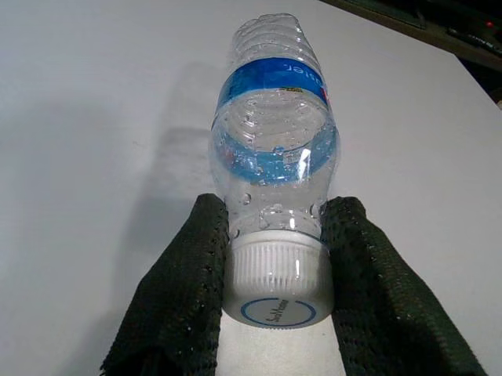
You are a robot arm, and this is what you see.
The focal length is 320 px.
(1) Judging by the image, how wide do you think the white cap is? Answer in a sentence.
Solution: A gripper closing on the white cap needs an opening of about 1.1 inches.
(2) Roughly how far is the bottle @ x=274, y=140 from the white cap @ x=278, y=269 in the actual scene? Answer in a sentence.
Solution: The straight-line distance between the bottle @ x=274, y=140 and the white cap @ x=278, y=269 is 1.9 inches.
